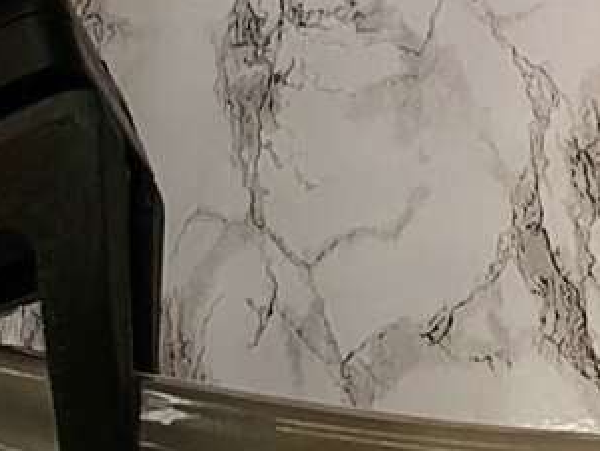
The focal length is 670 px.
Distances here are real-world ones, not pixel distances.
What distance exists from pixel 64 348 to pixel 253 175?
0.206m

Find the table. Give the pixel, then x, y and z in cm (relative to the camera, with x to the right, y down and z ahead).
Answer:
(475, 124), at (6.8, -3.9, 25.0)

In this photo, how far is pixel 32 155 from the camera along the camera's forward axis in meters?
0.082

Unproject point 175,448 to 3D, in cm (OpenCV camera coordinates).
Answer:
(-1.9, 3.5, 10.1)

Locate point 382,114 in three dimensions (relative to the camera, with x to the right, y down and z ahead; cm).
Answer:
(3.4, -4.5, 27.0)

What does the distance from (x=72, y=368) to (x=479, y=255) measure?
0.573 feet

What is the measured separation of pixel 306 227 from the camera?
0.269 meters

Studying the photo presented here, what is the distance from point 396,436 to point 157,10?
0.310 meters

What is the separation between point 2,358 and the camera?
0.103 m

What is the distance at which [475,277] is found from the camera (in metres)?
0.232

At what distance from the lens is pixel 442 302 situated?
234 millimetres

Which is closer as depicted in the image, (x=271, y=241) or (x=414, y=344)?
(x=414, y=344)

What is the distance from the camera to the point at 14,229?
0.274 ft

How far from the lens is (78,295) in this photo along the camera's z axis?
3.41 inches

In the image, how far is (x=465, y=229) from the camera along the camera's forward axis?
0.784 feet

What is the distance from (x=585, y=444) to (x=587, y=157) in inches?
5.73

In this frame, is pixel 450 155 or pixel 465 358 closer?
pixel 465 358

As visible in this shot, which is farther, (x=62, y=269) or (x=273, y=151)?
(x=273, y=151)
